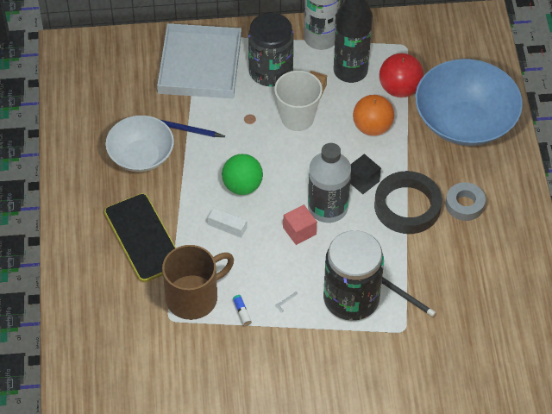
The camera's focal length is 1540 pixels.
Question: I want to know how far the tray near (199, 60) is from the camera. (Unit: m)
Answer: Approximately 2.67 meters.

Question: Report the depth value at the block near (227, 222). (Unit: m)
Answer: Approximately 2.45 meters.

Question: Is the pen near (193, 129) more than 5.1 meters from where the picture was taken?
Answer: No.

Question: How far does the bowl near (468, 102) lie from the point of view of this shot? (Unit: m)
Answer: Approximately 2.62 meters.

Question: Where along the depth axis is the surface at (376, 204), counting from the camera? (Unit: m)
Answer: Approximately 2.47 meters.

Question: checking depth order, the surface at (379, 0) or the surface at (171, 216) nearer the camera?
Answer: The surface at (171, 216).

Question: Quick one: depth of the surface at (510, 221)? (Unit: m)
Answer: Approximately 2.48 meters.

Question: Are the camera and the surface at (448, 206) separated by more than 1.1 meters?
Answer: Yes.

